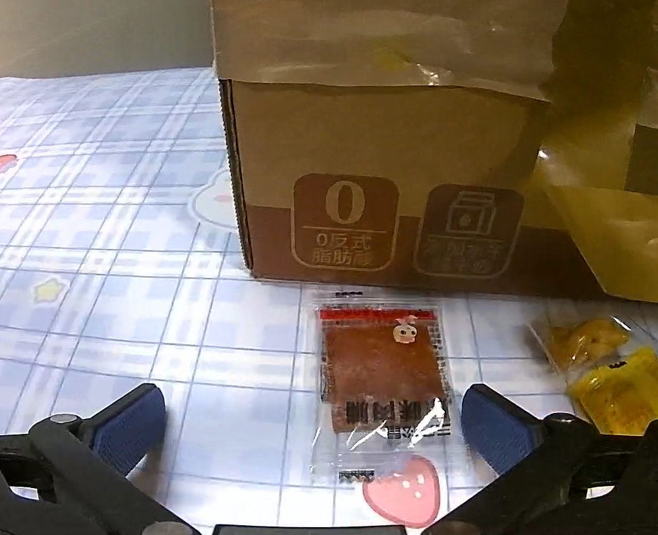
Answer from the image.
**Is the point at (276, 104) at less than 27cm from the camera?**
yes

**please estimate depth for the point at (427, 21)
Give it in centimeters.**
14.4cm

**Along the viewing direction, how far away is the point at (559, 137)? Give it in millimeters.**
167mm

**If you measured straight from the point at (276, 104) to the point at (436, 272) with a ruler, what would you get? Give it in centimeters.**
10.7cm

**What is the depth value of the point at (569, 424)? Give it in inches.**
3.7in

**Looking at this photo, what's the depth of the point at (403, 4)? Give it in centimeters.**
14.0cm

